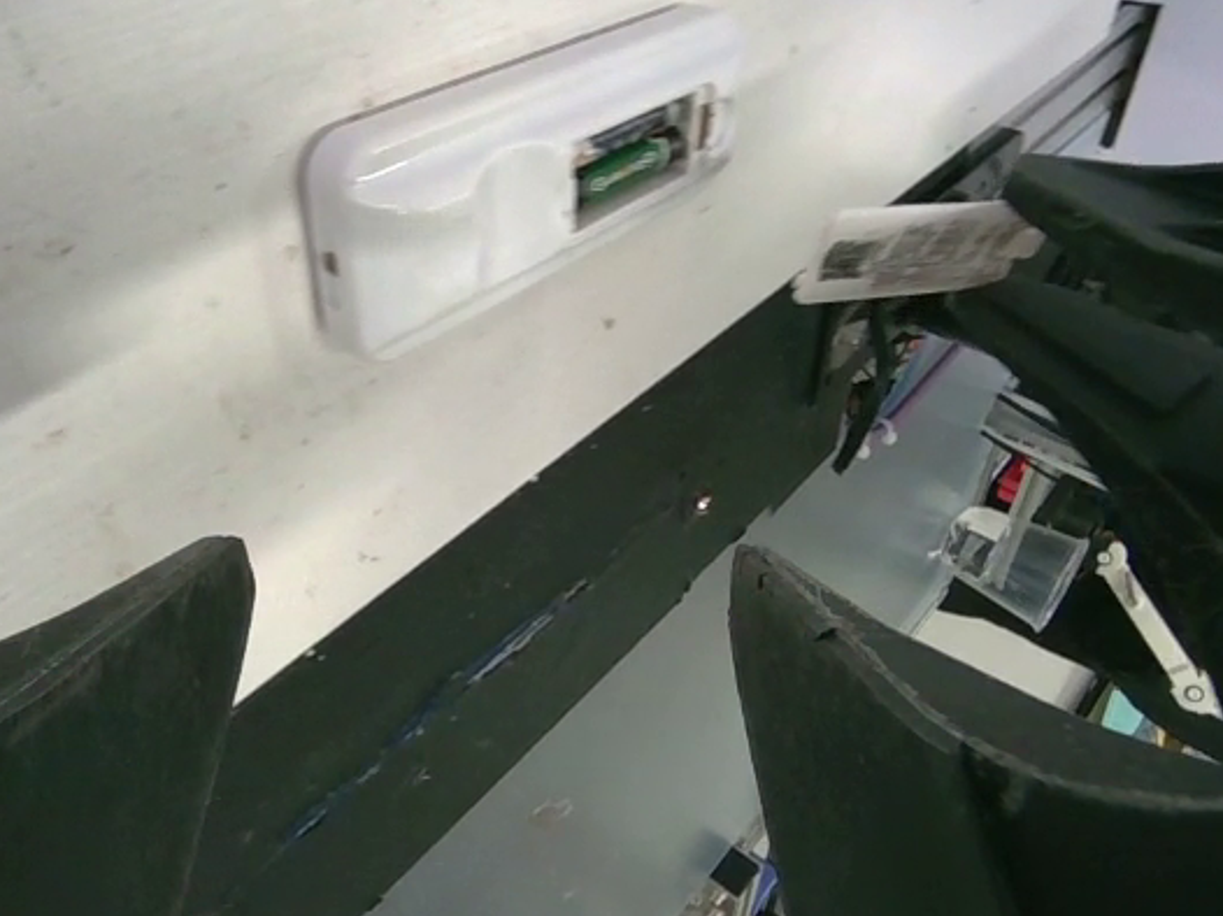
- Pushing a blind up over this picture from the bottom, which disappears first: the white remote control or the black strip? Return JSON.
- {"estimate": "the black strip"}
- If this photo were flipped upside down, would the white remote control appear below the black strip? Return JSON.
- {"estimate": "yes"}
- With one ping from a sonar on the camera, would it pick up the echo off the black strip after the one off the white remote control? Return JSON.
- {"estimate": "yes"}
